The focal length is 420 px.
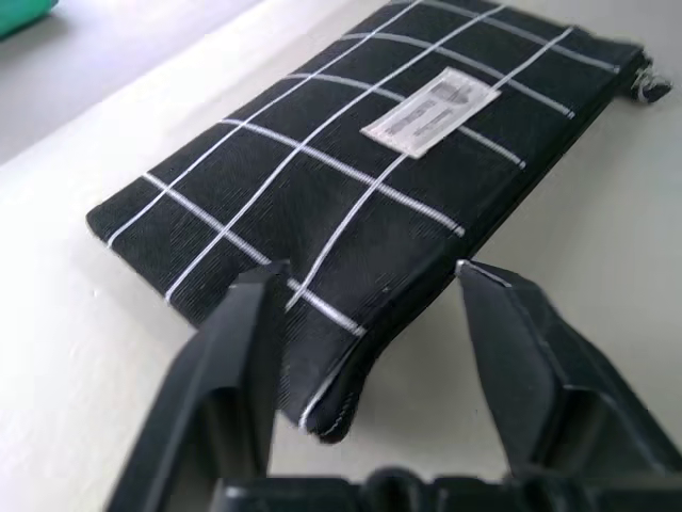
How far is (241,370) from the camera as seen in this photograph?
6.5 centimetres

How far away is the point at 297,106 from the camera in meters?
0.176

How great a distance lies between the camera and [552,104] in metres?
0.168

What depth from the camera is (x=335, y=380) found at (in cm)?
11.3

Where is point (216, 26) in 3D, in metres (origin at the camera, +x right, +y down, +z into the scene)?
(-0.083, -0.155, 0.278)

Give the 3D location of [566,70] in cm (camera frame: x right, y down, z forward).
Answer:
(9.8, -8.1, 18.1)

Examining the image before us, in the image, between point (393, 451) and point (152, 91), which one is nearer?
point (393, 451)

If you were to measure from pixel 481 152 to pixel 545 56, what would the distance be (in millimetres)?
73

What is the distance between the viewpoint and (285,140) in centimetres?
16.4

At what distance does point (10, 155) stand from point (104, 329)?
0.134m

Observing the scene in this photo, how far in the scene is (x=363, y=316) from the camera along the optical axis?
12.0cm

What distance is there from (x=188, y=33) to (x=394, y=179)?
0.707ft

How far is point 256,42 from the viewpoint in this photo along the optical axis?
0.859 ft

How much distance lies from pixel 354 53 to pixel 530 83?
0.082 metres

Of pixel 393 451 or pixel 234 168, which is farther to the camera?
pixel 234 168

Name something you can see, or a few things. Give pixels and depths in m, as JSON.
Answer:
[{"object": "grid pouch", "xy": [351, 203], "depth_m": 0.142}, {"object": "small white label", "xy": [433, 106], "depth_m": 0.171}]

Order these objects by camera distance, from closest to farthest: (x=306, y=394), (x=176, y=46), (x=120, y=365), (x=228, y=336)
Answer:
(x=228, y=336) < (x=306, y=394) < (x=120, y=365) < (x=176, y=46)

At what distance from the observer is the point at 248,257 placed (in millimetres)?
147
